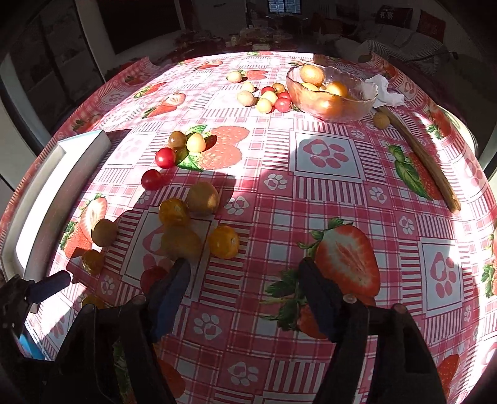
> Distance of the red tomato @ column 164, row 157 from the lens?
That's 172 millimetres.
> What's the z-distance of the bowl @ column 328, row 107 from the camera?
That's 174 millimetres.
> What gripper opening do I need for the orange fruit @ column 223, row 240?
The orange fruit @ column 223, row 240: about 20 millimetres.
